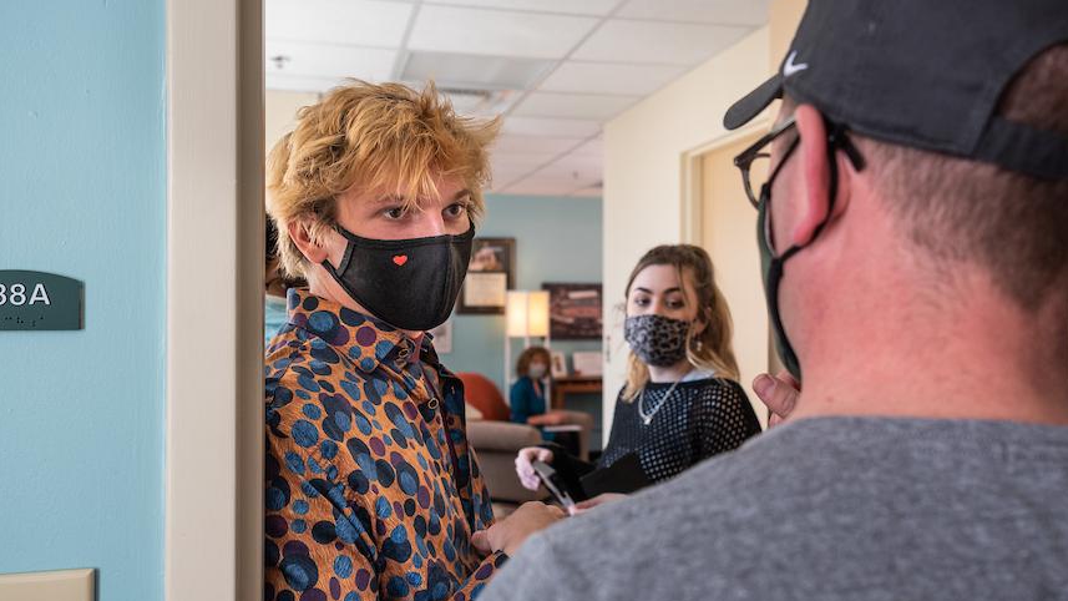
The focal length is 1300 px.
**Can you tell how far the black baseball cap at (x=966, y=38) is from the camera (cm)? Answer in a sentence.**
In this image, the depth of the black baseball cap at (x=966, y=38) is roughly 61.2 centimeters.

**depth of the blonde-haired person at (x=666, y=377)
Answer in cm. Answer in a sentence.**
From the viewpoint of this photo, the blonde-haired person at (x=666, y=377) is 256.8 centimeters away.

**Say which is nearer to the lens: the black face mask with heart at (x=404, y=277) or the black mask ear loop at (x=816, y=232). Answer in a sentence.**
Weighing the black face mask with heart at (x=404, y=277) against the black mask ear loop at (x=816, y=232) for camera distance, the nearer is the black mask ear loop.

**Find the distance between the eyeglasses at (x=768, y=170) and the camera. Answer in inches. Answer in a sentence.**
The camera is separated from the eyeglasses at (x=768, y=170) by 33.5 inches.

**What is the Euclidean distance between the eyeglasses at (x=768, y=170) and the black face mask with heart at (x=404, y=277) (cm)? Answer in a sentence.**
Measured in 3D, the distance from the eyeglasses at (x=768, y=170) to the black face mask with heart at (x=404, y=277) is 47.4 centimeters.

